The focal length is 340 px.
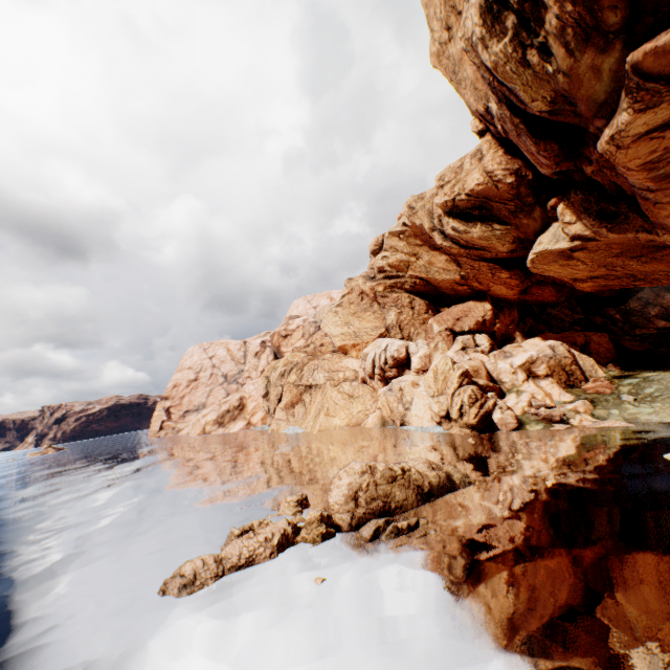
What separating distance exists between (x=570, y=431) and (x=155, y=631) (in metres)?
32.3

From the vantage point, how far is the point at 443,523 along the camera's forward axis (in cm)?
1562

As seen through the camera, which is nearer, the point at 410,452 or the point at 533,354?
the point at 410,452

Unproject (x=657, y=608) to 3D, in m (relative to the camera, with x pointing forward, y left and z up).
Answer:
(8.92, -8.60, -7.29)

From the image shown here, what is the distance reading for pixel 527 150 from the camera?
1102 inches

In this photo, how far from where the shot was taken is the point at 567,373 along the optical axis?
38250mm

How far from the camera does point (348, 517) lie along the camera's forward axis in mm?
16391

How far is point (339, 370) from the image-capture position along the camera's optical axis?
2579 inches

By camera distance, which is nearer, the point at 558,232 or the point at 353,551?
the point at 353,551

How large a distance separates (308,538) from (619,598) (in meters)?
11.4

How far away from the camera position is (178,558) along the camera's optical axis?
16141 mm

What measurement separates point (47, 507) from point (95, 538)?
15.4 meters

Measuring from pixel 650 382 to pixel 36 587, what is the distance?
50.2m

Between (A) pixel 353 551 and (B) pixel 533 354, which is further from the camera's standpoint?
(B) pixel 533 354

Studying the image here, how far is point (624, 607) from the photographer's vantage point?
9133 mm

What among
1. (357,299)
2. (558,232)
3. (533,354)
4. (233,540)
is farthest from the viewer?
(357,299)

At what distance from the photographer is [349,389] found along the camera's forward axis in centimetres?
6006

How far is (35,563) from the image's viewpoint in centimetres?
1798

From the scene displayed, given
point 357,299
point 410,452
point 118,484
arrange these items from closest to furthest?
1. point 410,452
2. point 118,484
3. point 357,299

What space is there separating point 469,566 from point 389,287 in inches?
1957

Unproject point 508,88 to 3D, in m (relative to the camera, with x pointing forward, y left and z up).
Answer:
(22.48, -11.63, 16.55)

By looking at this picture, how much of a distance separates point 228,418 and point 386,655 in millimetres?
75167

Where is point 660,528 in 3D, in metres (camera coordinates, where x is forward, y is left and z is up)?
(12.63, -12.26, -7.28)
